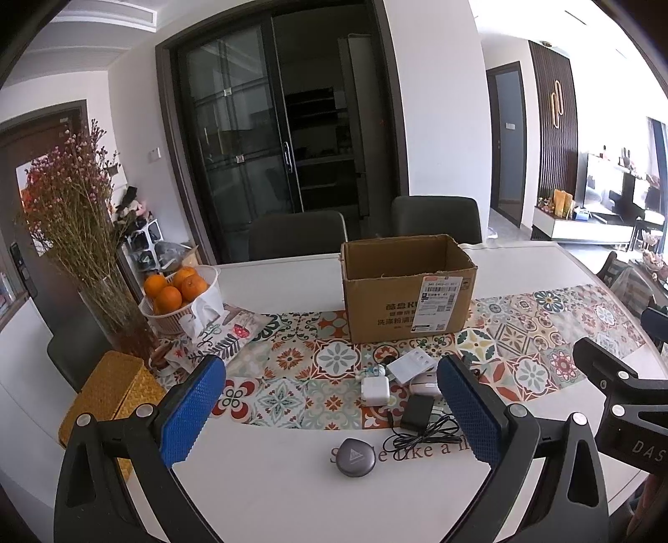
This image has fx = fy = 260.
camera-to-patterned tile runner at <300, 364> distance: 47.2 cm
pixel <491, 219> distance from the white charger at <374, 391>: 342.5 cm
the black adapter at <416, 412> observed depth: 32.5 cm
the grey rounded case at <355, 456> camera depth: 28.5 cm
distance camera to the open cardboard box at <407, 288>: 41.3 cm
